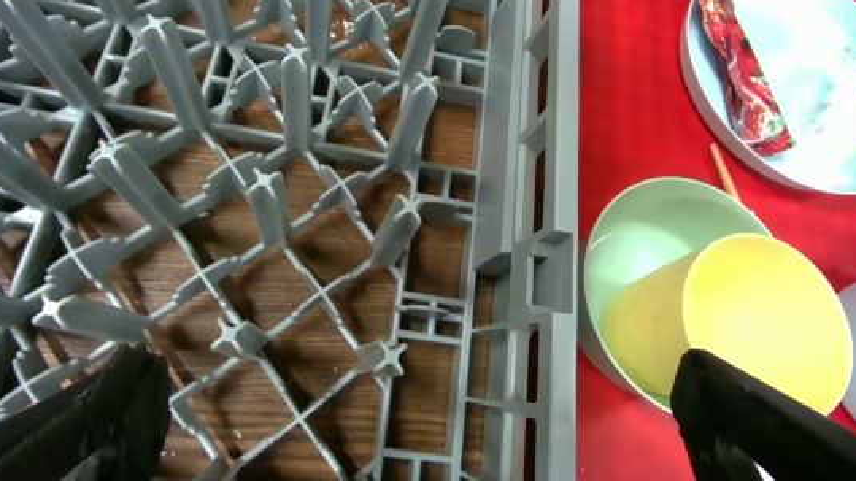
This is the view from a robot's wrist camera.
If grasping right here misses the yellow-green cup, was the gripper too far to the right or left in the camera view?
Left.
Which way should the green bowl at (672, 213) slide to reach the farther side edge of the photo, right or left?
Left.
